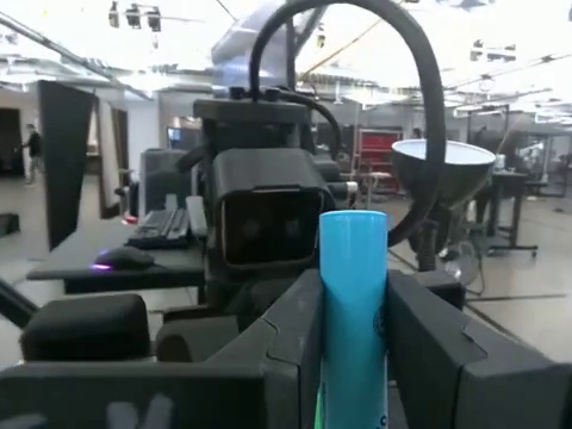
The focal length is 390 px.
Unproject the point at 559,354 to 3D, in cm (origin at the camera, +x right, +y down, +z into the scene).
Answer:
(167.7, 86.0, 222.5)

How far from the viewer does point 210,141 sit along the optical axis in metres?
0.221

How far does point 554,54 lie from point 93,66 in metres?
5.503

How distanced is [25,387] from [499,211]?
5.010m

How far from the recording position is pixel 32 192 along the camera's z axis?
528.6 centimetres

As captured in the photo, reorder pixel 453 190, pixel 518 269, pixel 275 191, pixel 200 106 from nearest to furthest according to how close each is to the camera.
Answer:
1. pixel 275 191
2. pixel 200 106
3. pixel 453 190
4. pixel 518 269

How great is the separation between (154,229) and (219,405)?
1.130 meters

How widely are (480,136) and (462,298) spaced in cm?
515.5

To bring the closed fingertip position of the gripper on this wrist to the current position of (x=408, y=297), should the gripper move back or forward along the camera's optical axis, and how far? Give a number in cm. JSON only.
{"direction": "back", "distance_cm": 2.4}

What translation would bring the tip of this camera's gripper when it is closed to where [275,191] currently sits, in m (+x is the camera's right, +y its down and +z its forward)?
(-0.023, -0.029, 0.055)

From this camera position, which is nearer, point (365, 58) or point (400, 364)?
point (400, 364)

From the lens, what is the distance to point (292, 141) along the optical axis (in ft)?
0.735

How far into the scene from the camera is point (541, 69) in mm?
4400

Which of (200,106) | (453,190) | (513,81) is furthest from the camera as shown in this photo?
(513,81)

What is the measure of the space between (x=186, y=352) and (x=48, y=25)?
18.574ft

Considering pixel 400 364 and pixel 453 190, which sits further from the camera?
pixel 453 190

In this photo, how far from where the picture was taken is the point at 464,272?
10.554 ft

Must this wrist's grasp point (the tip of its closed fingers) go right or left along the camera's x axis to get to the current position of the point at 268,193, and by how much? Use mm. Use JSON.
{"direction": "left", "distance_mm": 26}

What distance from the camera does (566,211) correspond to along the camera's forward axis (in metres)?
4.750

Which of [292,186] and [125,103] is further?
[125,103]

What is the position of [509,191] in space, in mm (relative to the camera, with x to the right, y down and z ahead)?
(2589, -269, 4276)

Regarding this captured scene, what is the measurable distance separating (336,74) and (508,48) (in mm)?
2057

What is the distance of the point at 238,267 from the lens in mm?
179

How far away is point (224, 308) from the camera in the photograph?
175mm

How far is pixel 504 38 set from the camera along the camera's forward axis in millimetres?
4351

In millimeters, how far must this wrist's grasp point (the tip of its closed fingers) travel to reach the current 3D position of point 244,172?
79

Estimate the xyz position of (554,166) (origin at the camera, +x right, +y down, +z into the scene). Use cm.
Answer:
(343.7, -61.8, 466.5)
